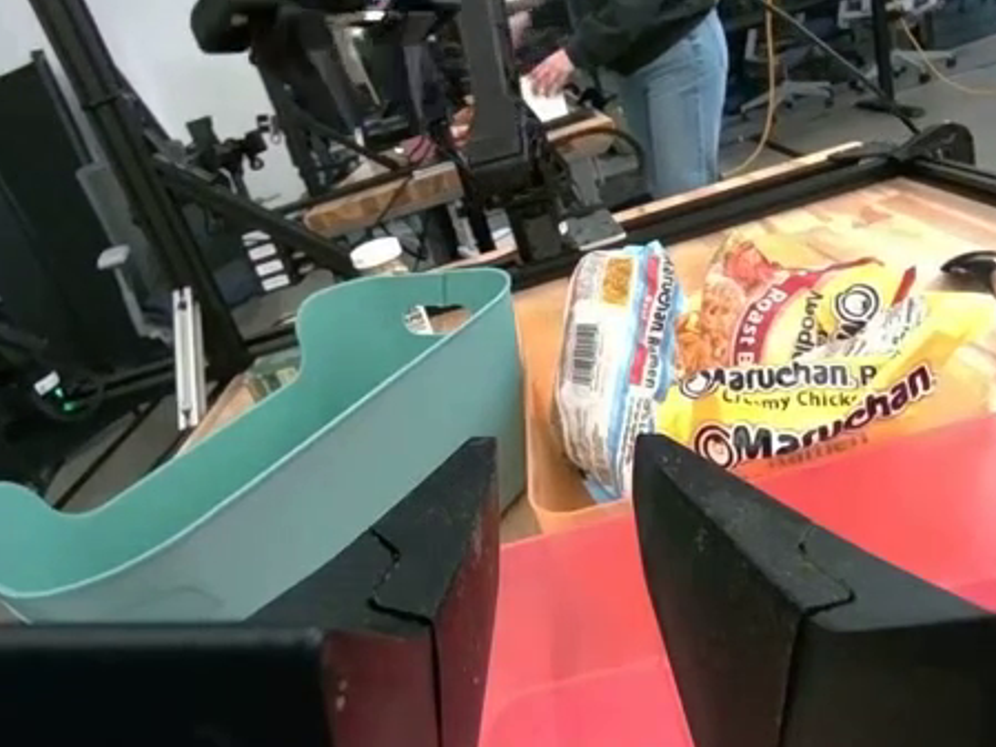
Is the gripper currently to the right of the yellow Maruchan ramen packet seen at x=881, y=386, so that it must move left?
nope

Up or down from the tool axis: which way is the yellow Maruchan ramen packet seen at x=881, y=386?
down

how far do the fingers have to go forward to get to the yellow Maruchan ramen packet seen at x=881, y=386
14.6 centimeters

